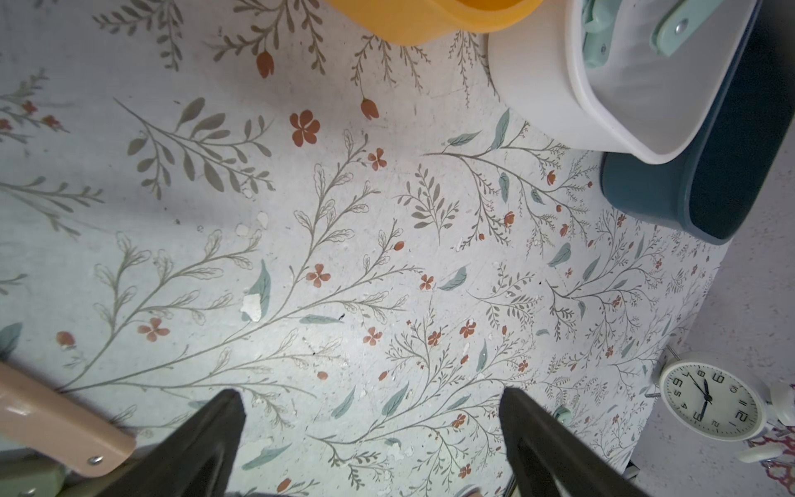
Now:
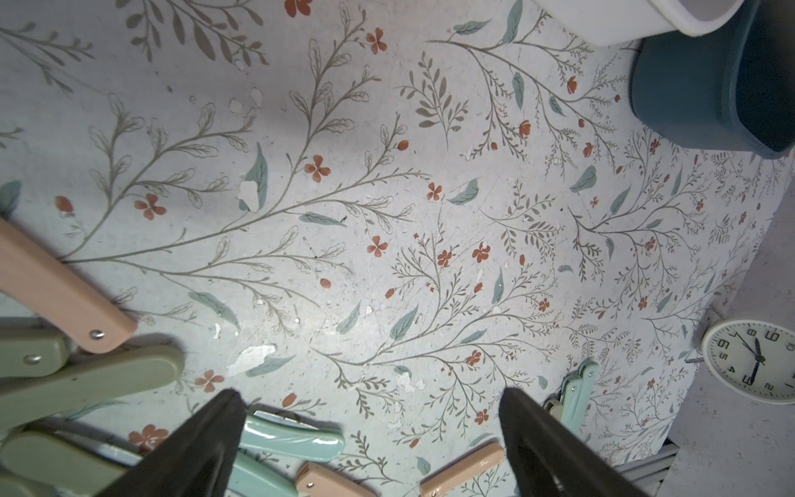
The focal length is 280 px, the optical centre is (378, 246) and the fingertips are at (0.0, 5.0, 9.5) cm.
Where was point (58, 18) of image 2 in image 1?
[68, 170]
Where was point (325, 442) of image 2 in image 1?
out of view
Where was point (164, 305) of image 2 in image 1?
[163, 417]
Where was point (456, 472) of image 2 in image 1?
out of view
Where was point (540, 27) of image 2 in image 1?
[524, 132]
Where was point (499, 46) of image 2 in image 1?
[488, 152]
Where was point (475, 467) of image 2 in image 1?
out of view
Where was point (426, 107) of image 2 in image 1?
[421, 210]
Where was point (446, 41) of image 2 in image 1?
[441, 152]
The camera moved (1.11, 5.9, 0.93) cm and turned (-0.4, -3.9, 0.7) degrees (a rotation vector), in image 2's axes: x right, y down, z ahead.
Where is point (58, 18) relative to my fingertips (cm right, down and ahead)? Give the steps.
In image 1: (68, 170)
Lens distortion: small
Corrected for the turn = (68, 170) rotated by (0.4, 3.9, -0.7) degrees = (106, 177)
Disparity in y = 177 - 18 = 159 px
Pixels from centre = 177 - 246 = -69 px
Depth = (focal length * move down - pixels from centre * move ahead) / disparity = (280 * 5.9 - (-69) * 0.93) / 159 = (1652 - (-64.17)) / 159 = 1716.17 / 159 = 10.8 cm
Right of the camera ~ -12.5 cm
Down from the camera ~ -8.4 cm
Offset = (right, down, depth) - fingertips = (-12.5, -8.4, 10.8) - (0.0, 5.0, 9.5) = (-12.5, -13.4, 1.3) cm
Between the fingers? no
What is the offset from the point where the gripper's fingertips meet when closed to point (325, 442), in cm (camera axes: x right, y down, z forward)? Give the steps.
In image 1: out of view, so can't triangulate
Depth by eye ~ 21.0 cm
Right of the camera ~ -3.9 cm
Down from the camera ~ 13.8 cm
Offset = (right, down, depth) - fingertips = (-3.9, 13.8, 21.0) - (0.0, 5.0, 9.5) = (-3.9, 8.8, 11.5) cm
Between the fingers? no
